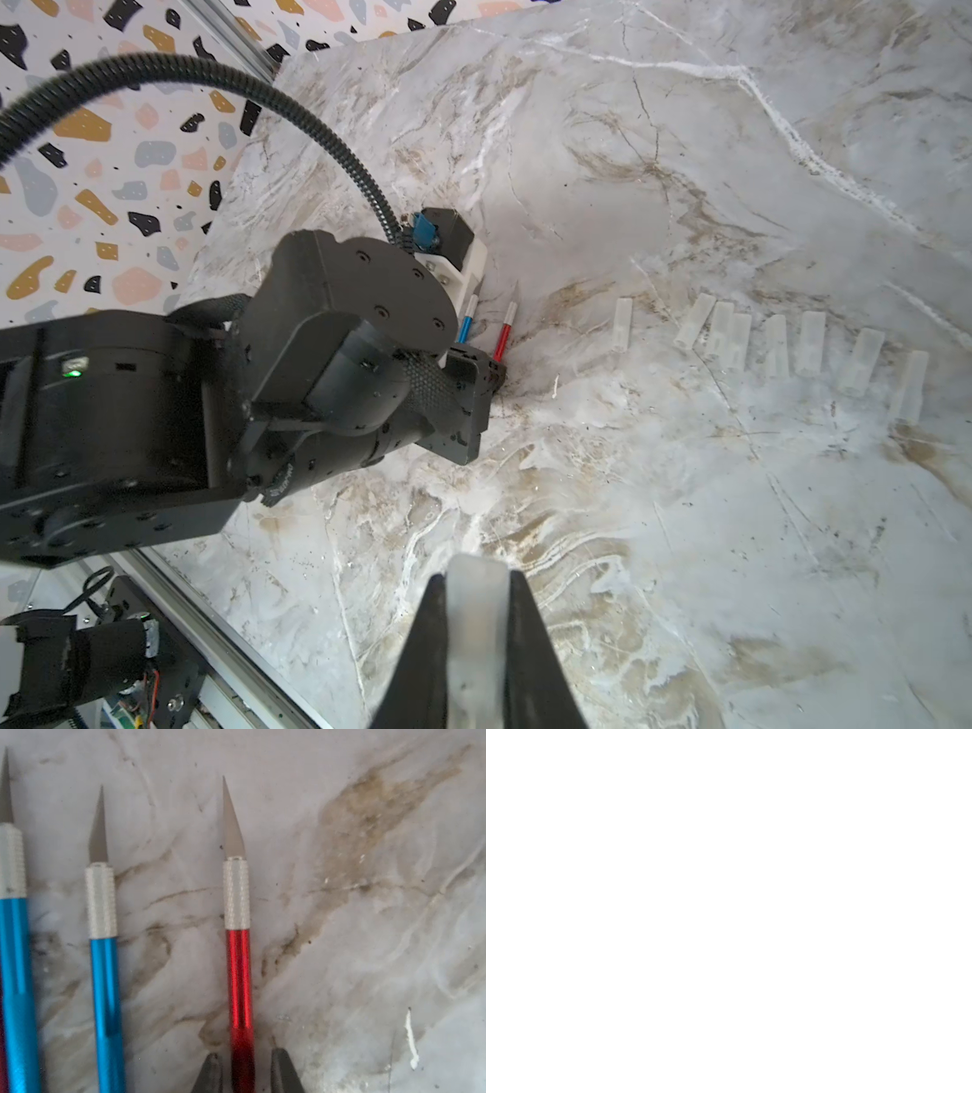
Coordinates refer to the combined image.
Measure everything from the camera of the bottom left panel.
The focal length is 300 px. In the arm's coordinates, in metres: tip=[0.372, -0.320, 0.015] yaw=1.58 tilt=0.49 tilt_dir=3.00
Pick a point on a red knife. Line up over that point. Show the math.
Red knife: at (237, 981)
Going straight down, the gripper lands at: (242, 1068)
Error right in the picture ≈ -0.001 m
Error up in the picture ≈ 0.026 m
Picture right, in the arm's axes = (cos(yaw), sin(yaw)) = (cos(1.58), sin(1.58)) = (-0.009, 1.000)
Picture up, in the arm's axes = (-sin(yaw), cos(yaw)) = (-1.000, -0.009)
Move = error right × picture right + error up × picture up = -0.001 × (-0.009, 1.000) + 0.026 × (-1.000, -0.009) = (-0.026, -0.001) m
New position = tip + move = (0.372, -0.320) + (-0.026, -0.001) = (0.346, -0.321) m
Distance to move = √((-0.026)² + (-0.001)²) = 0.026 m
Already lined up (within 0.02 m)? 0.026 ≥ 0.02, so no
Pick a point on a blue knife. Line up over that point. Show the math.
Blue knife: at (104, 991)
Going straight down, the gripper lands at: (242, 1068)
Error right in the picture ≈ -0.042 m
Error up in the picture ≈ 0.024 m
Picture right, in the arm's axes = (cos(yaw), sin(yaw)) = (cos(1.58), sin(1.58)) = (-0.009, 1.000)
Picture up, in the arm's axes = (-sin(yaw), cos(yaw)) = (-1.000, -0.009)
Move = error right × picture right + error up × picture up = -0.042 × (-0.009, 1.000) + 0.024 × (-1.000, -0.009) = (-0.024, -0.042) m
New position = tip + move = (0.372, -0.320) + (-0.024, -0.042) = (0.348, -0.362) m
Distance to move = √((-0.024)² + (-0.042)²) = 0.048 m
Already lined up (within 0.02 m)? 0.048 ≥ 0.02, so no
